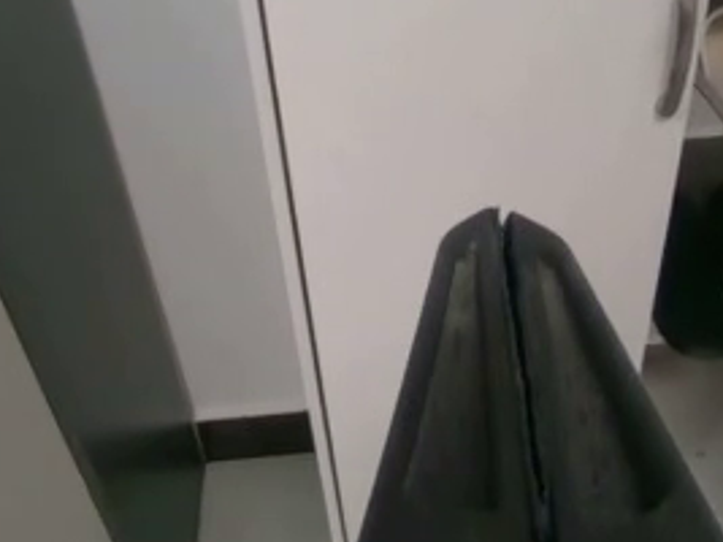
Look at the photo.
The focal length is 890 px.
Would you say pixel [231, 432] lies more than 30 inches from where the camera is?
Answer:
yes
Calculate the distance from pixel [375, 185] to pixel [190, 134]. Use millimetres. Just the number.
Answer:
359
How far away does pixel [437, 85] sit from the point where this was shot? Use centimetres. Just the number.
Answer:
53.0
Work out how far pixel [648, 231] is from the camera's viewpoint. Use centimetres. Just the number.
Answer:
60.8
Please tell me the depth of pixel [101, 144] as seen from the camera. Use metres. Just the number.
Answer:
0.850
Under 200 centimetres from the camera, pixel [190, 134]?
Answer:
yes
